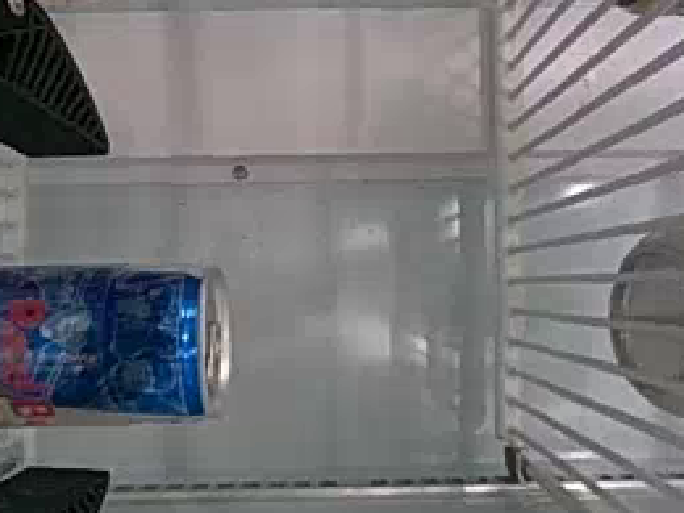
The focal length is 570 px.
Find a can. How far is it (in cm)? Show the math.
Position in the image: (88, 343)
Opposite edges: (32, 266), (35, 424)
Apparent span = √((35 − 32)² + (424 − 266)²) = 158 px
Real span ≈ 4.9 cm
Depth = focal length × real span ÷ apparent span = 570 × 4.9 ÷ 158 = 17.7 cm
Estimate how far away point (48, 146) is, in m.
0.171
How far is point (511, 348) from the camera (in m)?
0.320
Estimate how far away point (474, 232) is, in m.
0.336
